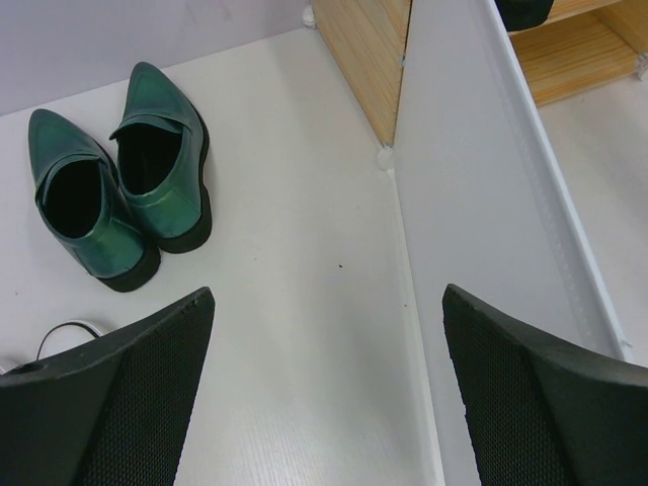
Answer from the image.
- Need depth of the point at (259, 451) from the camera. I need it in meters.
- 0.393 meters.
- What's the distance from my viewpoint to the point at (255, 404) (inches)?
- 16.2 inches.
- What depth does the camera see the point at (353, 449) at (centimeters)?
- 39.0 centimeters.
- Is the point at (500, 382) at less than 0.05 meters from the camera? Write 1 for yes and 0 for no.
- 0
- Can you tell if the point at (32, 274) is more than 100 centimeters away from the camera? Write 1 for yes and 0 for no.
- 0
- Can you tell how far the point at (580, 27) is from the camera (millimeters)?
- 595 millimeters.
